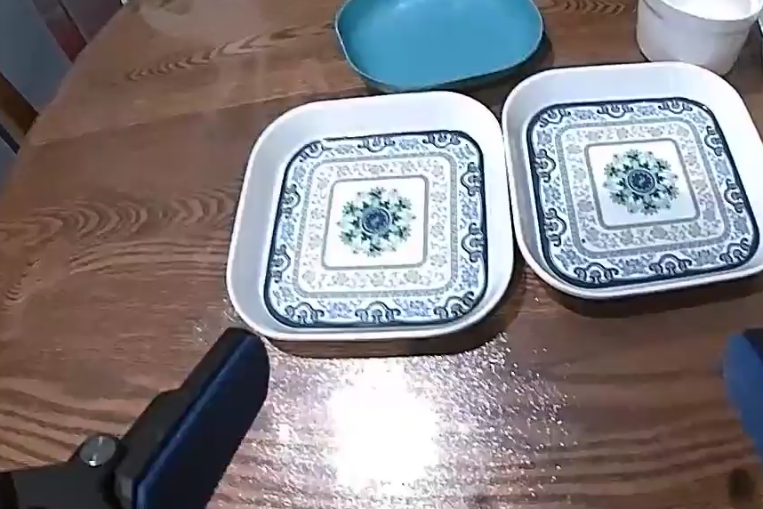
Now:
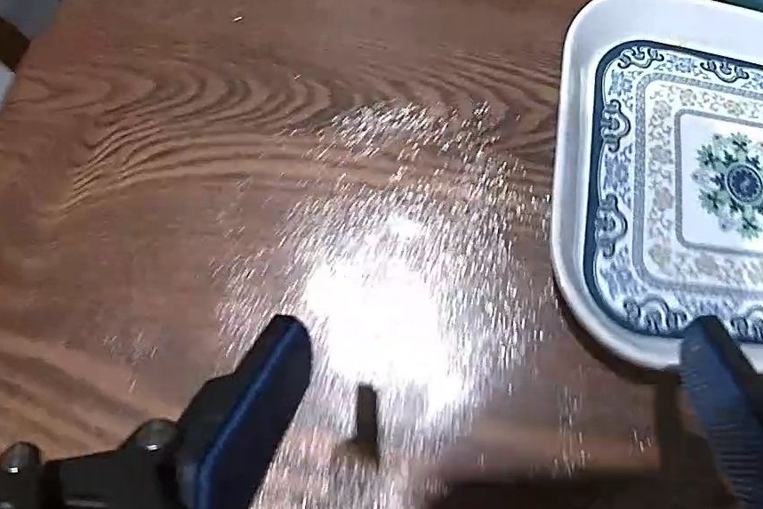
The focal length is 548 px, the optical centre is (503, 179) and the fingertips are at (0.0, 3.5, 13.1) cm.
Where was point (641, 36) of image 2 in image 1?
[315, 137]
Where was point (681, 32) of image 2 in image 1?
[342, 127]
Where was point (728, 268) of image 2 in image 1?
[356, 278]
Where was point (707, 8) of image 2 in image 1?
[359, 104]
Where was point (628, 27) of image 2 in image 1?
[303, 134]
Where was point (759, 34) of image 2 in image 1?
[398, 110]
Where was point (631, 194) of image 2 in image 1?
[295, 242]
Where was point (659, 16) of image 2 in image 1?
[325, 120]
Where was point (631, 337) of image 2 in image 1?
[290, 328]
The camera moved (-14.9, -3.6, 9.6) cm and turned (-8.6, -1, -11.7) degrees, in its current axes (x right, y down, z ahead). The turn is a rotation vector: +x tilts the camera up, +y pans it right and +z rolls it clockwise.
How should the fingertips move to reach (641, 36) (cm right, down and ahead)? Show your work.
In image 1: (315, 137)
Lens distortion: small
Corrected for the turn = (315, 137) rotated by (8.6, 1, 11.7) degrees = (342, 16)
Parallax in x = 342 - 641 = -299 px
Pixels from centre = 342 - 503 = -161 px
Depth = (focal length * move right - pixels from centre * move ahead) / parallax = (548 * (-14.9) - (-161) * 9.6) / (-299) = (-8165.2 - (-1545.6)) / (-299) = -6619.6 / (-299) = 22.1 cm
Right of the camera ≈ 5.9 cm
Down from the camera ≈ -6.1 cm
From the fingertips = (right, down, depth) - fingertips = (5.9, -6.1, 22.1) - (0.0, 3.5, 13.1) = (5.9, -9.6, 9.0) cm
Is that point where the fingertips would close? no
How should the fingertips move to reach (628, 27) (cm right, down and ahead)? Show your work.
In image 1: (303, 134)
Lens distortion: small
Corrected for the turn = (303, 134) rotated by (8.6, 1, 11.7) degrees = (330, 11)
Parallax in x = 330 - 628 = -298 px
Pixels from centre = 330 - 503 = -173 px
Depth = (focal length * move right - pixels from centre * move ahead) / parallax = (548 * (-14.9) - (-173) * 9.6) / (-298) = (-8165.2 - (-1660.8)) / (-298) = -6504.4 / (-298) = 21.8 cm
Right of the camera ≈ 5.2 cm
Down from the camera ≈ -6.3 cm
From the fingertips = (right, down, depth) - fingertips = (5.2, -6.3, 21.8) - (0.0, 3.5, 13.1) = (5.2, -9.8, 8.7) cm
Is that point where the fingertips would close? no
